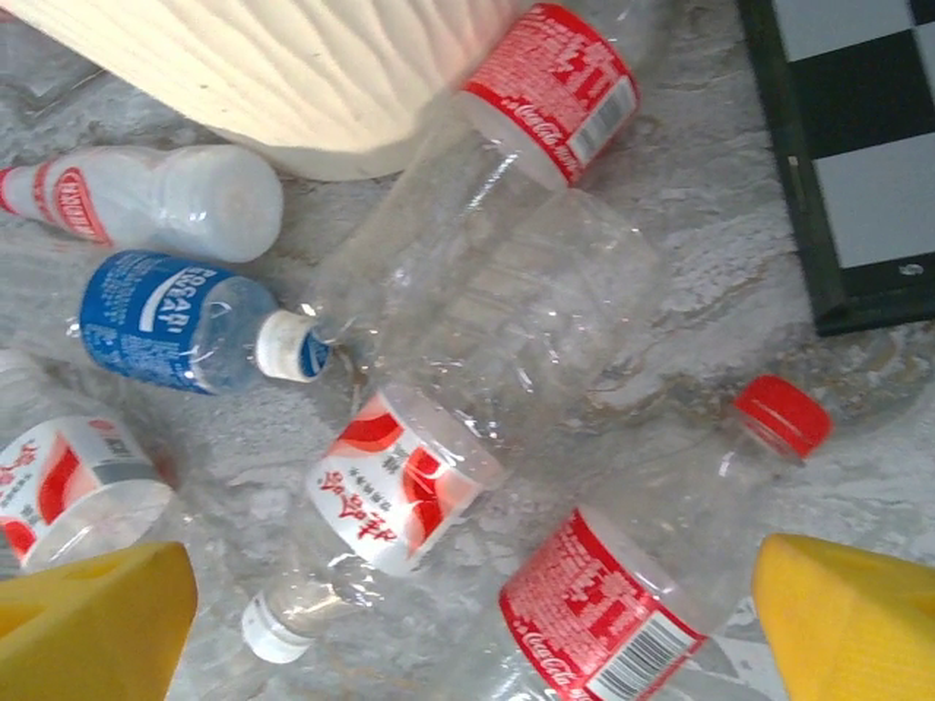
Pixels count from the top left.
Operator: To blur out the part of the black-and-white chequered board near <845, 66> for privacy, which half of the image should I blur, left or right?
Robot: Right.
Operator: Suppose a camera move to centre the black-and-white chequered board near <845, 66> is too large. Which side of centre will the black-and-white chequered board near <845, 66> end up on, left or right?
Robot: Left.
